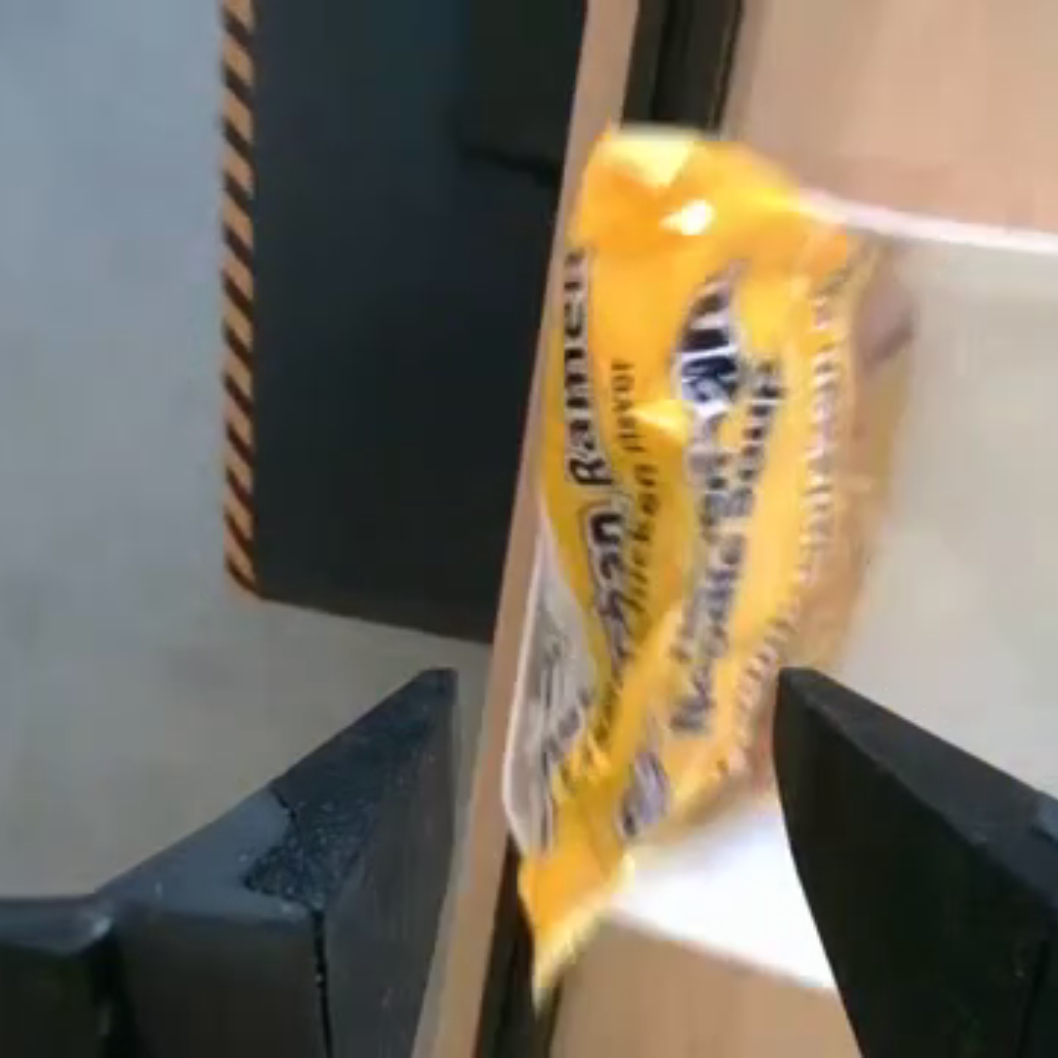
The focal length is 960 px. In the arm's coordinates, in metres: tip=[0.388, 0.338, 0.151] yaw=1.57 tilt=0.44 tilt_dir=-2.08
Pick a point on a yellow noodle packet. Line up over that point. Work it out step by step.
Yellow noodle packet: pixel (680, 504)
Going straight down, the gripper lands at: (691, 629)
Offset right in the image ≈ -0.001 m
Offset up in the image ≈ 0.019 m
Image right, in the arm's axes = (cos(yaw), sin(yaw)) = (cos(1.57), sin(1.57)) = (0.001, 1.000)
Image up, in the arm's axes = (-sin(yaw), cos(yaw)) = (-1.000, 0.001)
Move = offset right * image right + offset up * image up = -0.001 * (0.001, 1.000) + 0.019 * (-1.000, 0.001) = (-0.019, -0.001) m
New position = tip + move = (0.388, 0.338) + (-0.019, -0.001) = (0.369, 0.337) m
Distance to move = sqrt((-0.019)^2 + (-0.001)^2) = 0.019 m
Lined up before the move (within 0.02 m)? 0.019 < 0.02, so yes
